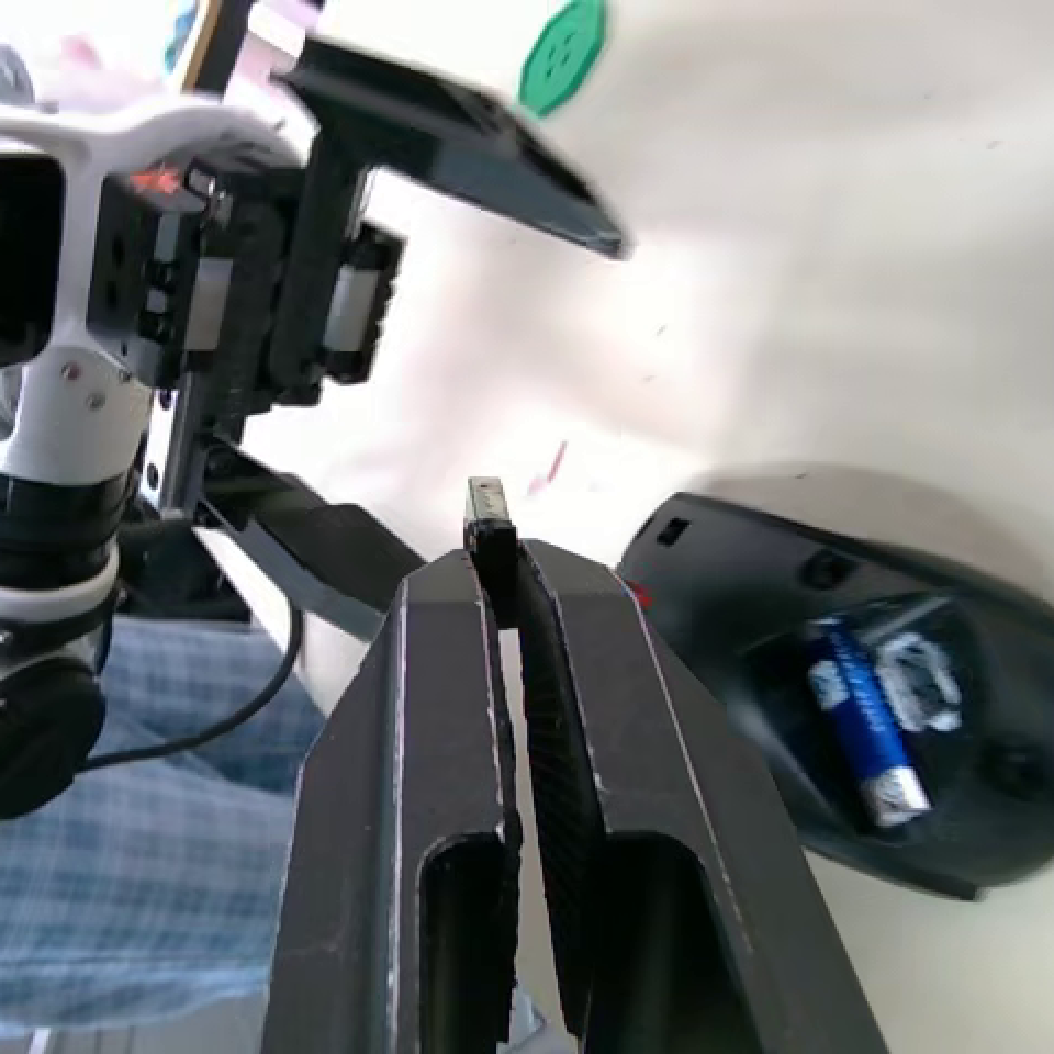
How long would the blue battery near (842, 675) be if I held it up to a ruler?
0.037 m
